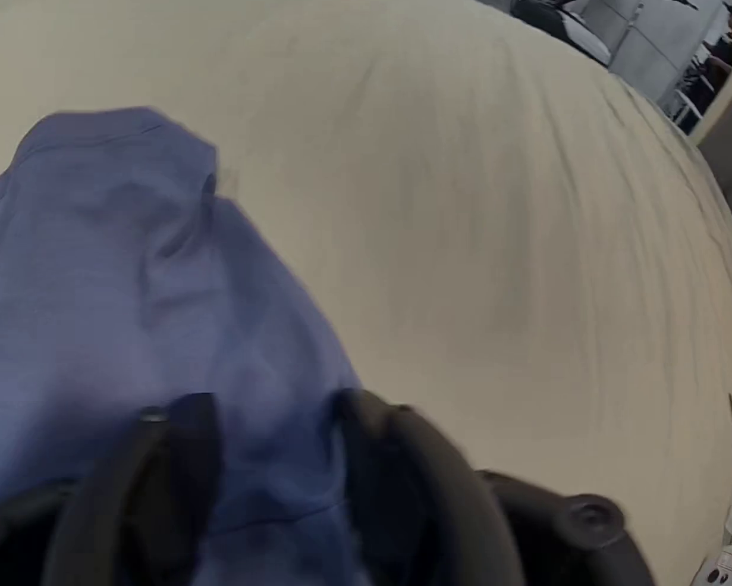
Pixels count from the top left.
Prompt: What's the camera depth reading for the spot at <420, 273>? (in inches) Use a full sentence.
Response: Looking through the camera, the spot at <420, 273> is about 6.0 inches away.

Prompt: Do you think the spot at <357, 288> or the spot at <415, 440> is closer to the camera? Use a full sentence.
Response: Between the spot at <357, 288> and the spot at <415, 440>, the one closer to the camera is the spot at <415, 440>.

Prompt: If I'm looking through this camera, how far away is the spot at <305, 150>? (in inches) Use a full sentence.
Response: The spot at <305, 150> sits 6.5 inches from the camera.

